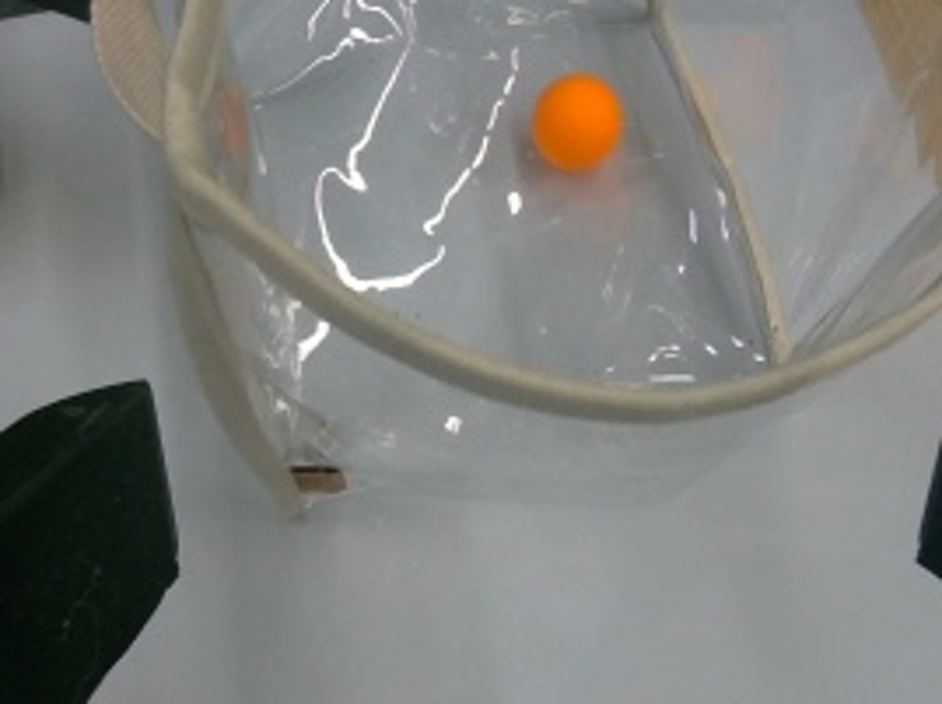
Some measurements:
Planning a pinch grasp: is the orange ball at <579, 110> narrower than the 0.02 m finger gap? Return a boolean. False
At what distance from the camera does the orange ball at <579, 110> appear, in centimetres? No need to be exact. Estimated at 33 cm.
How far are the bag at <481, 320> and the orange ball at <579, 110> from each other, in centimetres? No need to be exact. About 10 cm, straight-line.
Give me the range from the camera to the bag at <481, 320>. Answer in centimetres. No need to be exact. 34 cm, roughly.
